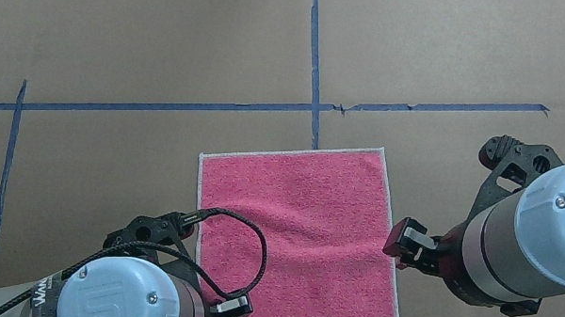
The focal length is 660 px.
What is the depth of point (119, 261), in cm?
47.0
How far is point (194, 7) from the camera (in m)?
0.952
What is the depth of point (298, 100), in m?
0.900
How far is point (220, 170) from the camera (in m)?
0.863
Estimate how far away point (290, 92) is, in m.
0.905
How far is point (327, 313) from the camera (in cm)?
79.8
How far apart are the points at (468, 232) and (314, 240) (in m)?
0.353
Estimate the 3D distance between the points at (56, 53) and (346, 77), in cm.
41.0
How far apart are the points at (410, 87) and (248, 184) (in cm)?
26.1
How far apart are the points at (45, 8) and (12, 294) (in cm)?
59.0
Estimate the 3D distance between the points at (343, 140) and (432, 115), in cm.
12.8
